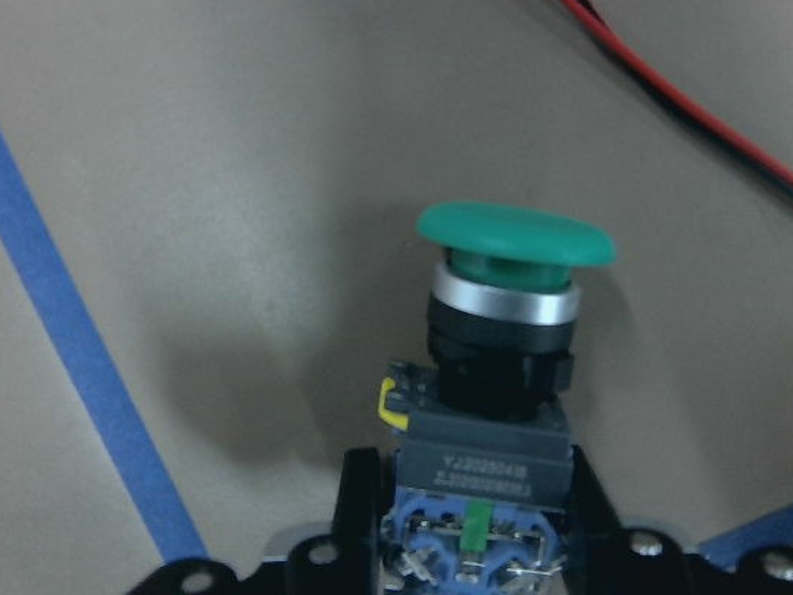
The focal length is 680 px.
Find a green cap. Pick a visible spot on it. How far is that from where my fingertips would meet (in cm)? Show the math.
Where the fingertips would meet: at (461, 488), depth ≈ 16.0 cm
Green cap: at (508, 248), depth ≈ 12.3 cm
Forward = object depth − fingertip depth = 12.3 − 16.0 = -3.7 cm
Right of the fingertips ≈ 0.6 cm
Down from the fingertips ≈ -5.7 cm
Total distance = √(forward² + right² + down²) = √((-3.7)² + 0.6² + (-5.7)²) = 6.8 cm
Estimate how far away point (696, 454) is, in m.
0.166
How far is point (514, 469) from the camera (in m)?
0.130
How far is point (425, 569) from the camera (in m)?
0.108
